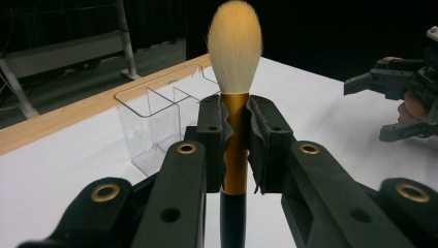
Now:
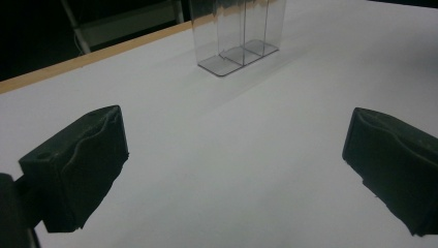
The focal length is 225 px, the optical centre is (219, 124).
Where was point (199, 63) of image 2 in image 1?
[133, 160]
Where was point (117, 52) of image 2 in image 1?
[38, 129]
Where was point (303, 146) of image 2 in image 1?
out of view
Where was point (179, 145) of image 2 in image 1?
out of view
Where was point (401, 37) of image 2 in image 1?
[330, 120]
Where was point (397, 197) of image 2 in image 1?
on the gripper
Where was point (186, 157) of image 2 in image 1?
out of view
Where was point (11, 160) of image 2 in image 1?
out of view
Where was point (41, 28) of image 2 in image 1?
out of view
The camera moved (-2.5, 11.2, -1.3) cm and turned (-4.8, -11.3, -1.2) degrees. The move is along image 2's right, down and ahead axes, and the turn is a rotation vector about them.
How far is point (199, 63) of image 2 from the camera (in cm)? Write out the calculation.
In image 1: (133, 160)
Lens distortion: small
With the camera's turn undone = (133, 160) rotated by (4.8, 11.3, 1.2) degrees = (181, 138)
Parallax in y = 138 - 63 = 75 px
Pixels from centre = 138 - 124 = 14 px
Depth = (focal length * move down - pixels from centre * move ahead) / parallax = (225 * 11.2 - 14 * (-1.3)) / 75 = (2520 - (-18.2)) / 75 = 2538.2 / 75 = 33.8 cm
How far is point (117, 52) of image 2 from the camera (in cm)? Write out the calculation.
In image 1: (38, 129)
Lens distortion: small
With the camera's turn undone = (38, 129) rotated by (4.8, 11.3, 1.2) degrees = (102, 108)
Parallax in y = 108 - 52 = 56 px
Pixels from centre = 108 - 124 = -16 px
Depth = (focal length * move down - pixels from centre * move ahead) / parallax = (225 * 11.2 - (-16) * (-1.3)) / 56 = (2520 - 20.8) / 56 = 2499.2 / 56 = 44.6 cm
